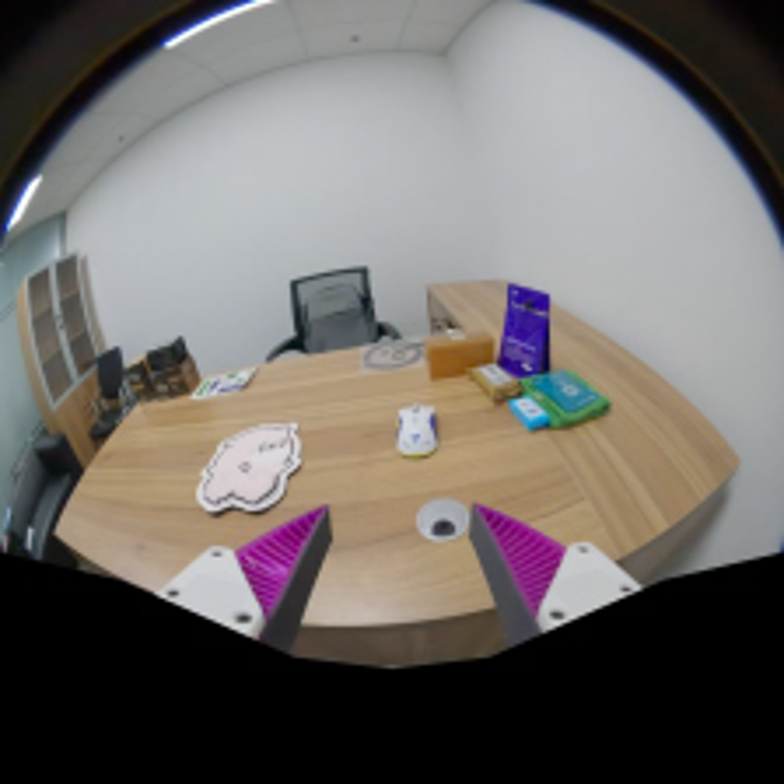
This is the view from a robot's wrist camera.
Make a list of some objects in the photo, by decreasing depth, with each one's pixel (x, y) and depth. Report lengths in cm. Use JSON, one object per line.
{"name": "black office chair", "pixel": [330, 309], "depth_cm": 141.6}
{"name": "orange box", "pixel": [449, 355], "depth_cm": 64.5}
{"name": "purple package", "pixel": [526, 330], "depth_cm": 58.2}
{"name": "brown snack package", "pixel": [491, 379], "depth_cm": 57.3}
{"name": "small blue box", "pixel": [530, 411], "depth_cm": 48.9}
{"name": "white computer mouse", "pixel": [418, 425], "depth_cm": 47.9}
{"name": "pink cartoon mouse pad", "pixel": [250, 470], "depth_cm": 46.4}
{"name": "green package", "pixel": [558, 418], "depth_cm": 46.2}

